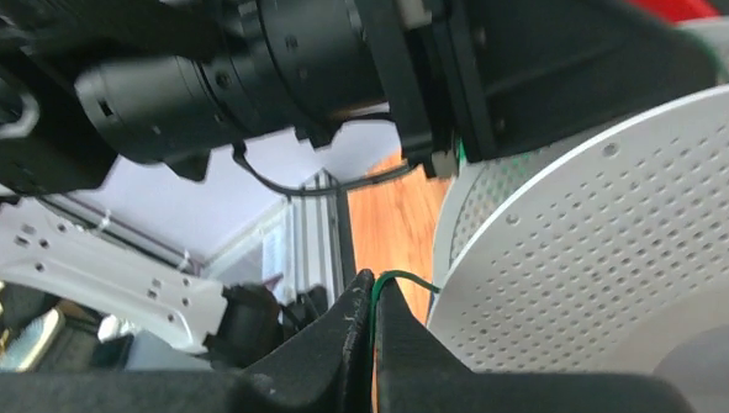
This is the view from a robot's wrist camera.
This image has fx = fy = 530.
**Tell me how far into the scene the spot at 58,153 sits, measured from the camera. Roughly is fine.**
about 20cm

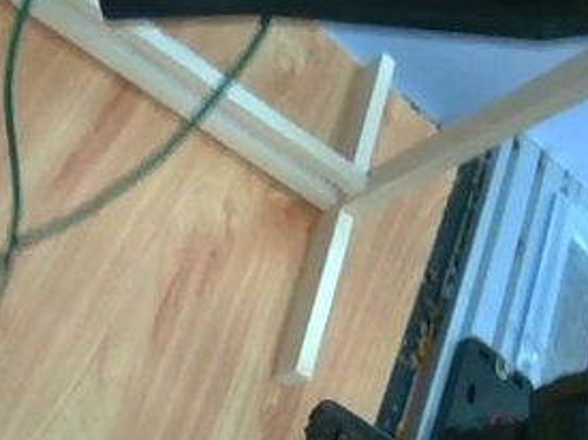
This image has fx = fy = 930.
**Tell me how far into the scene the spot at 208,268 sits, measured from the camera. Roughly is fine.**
about 57cm

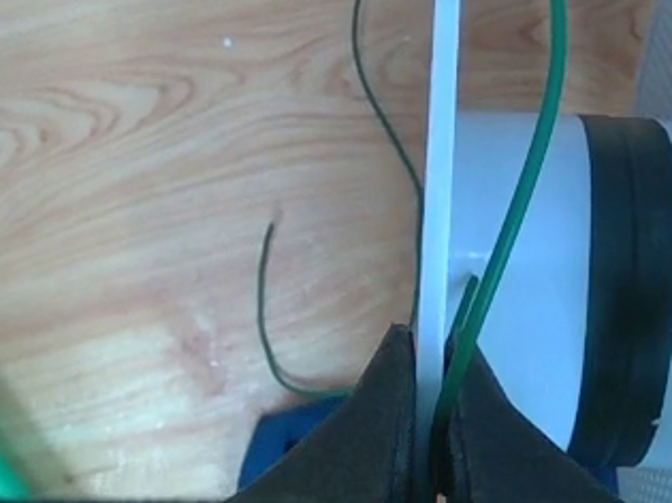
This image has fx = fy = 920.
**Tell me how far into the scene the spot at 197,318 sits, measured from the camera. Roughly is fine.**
about 35cm

